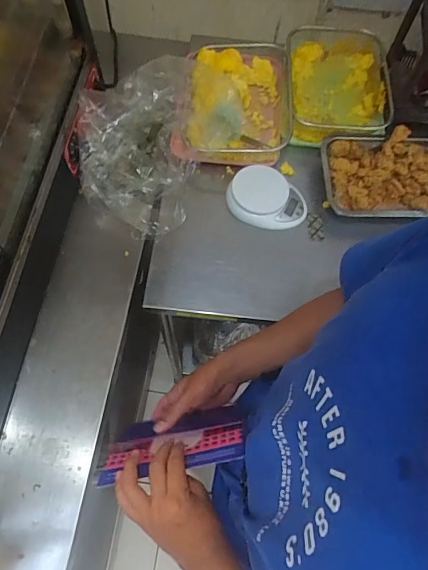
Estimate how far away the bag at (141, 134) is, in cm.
77.9
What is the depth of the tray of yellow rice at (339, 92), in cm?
85.5
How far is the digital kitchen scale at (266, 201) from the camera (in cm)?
77.3
